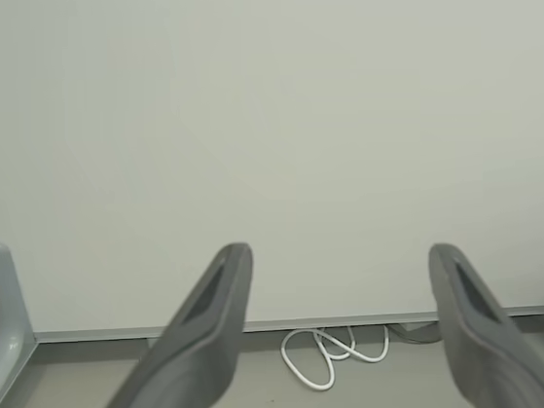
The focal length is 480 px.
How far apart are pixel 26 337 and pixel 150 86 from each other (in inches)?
17.38

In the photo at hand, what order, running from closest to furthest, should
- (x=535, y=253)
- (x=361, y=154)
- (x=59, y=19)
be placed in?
1. (x=59, y=19)
2. (x=361, y=154)
3. (x=535, y=253)

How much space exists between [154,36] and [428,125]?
384 millimetres

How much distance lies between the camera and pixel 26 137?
677 millimetres

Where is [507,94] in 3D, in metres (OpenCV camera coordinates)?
(0.344, -0.162, 0.655)

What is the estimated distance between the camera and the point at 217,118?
2.190 ft

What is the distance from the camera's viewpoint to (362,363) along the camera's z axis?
80.5 cm

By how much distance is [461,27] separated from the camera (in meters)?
0.618

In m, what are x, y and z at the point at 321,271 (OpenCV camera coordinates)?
(0.081, 0.109, 0.769)

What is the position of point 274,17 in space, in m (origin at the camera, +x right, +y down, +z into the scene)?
(0.006, -0.236, 0.617)

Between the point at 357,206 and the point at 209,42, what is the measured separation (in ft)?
1.013

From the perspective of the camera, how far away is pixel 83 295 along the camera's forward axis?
77.7 centimetres

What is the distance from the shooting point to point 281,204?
72.0 centimetres

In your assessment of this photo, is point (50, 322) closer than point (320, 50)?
No

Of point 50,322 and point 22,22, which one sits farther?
point 50,322

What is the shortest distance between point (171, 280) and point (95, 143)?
23.2cm

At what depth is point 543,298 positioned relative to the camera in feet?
2.649

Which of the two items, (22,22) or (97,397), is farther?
(97,397)

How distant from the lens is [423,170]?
0.701m

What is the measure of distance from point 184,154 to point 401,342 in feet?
1.677

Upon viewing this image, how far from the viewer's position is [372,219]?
732 mm

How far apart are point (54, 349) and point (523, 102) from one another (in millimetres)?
870

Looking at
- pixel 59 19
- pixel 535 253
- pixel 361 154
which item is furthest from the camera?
pixel 535 253
